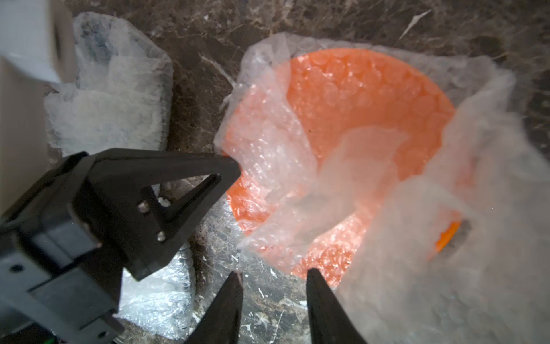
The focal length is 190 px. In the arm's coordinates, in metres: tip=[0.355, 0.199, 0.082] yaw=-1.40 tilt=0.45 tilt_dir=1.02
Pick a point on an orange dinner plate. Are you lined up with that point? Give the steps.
Orange dinner plate: at (366, 98)
Going straight down, the gripper lands at: (304, 220)
Error right in the picture: about 0.038 m
Error up in the picture: about 0.086 m
Picture right, in the arm's axes = (cos(yaw), sin(yaw)) = (cos(-1.40), sin(-1.40)) = (0.170, -0.985)
Picture up, in the arm's axes = (-sin(yaw), cos(yaw)) = (0.985, 0.170)
Move = error right * picture right + error up * picture up = 0.038 * (0.170, -0.985) + 0.086 * (0.985, 0.170) = (0.091, -0.023) m
Target = tip + move = (0.355, 0.199) + (0.091, -0.023) = (0.446, 0.176) m
Distance to move = sqrt(0.091^2 + (-0.023)^2) = 0.094 m
Lined up (within 0.02 m)? 0.094 >= 0.02, so no
